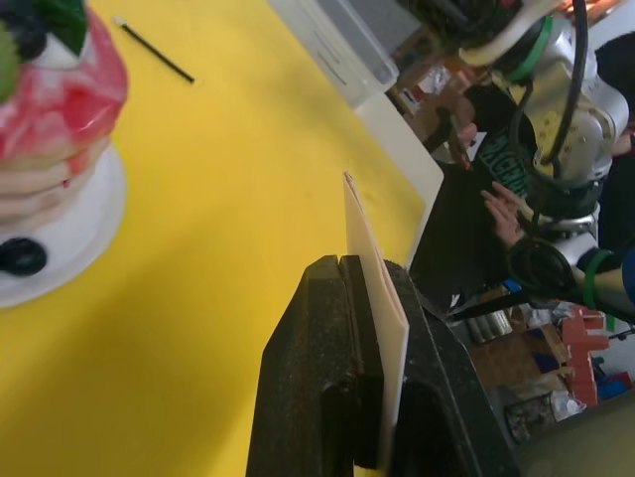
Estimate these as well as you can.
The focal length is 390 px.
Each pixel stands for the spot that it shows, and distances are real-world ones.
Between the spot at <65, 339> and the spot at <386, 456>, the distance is five inches.
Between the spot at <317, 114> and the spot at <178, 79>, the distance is six inches.
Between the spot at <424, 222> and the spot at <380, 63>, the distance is nine inches.
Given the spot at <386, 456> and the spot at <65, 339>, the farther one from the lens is the spot at <65, 339>.
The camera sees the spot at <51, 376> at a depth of five inches.
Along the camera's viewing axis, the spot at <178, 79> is ten inches out.
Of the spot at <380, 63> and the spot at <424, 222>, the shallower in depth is the spot at <424, 222>.
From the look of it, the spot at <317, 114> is fourteen inches from the camera.
